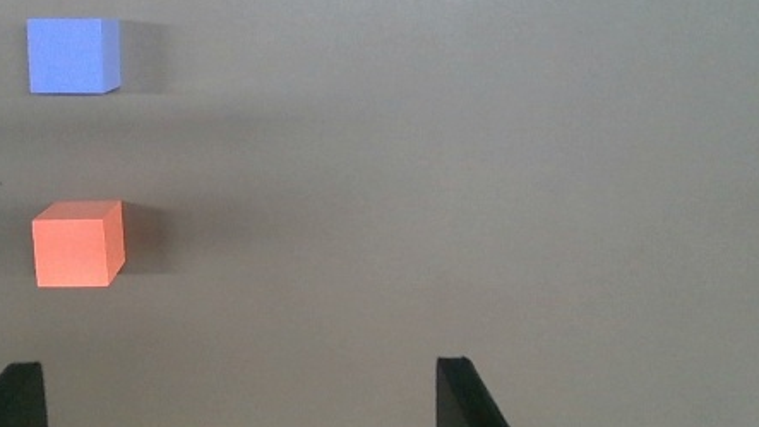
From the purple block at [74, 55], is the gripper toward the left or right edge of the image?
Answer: right
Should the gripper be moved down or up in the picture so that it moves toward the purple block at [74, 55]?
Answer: up
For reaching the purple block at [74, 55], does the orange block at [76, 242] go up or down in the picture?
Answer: up
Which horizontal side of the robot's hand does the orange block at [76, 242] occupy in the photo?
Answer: left
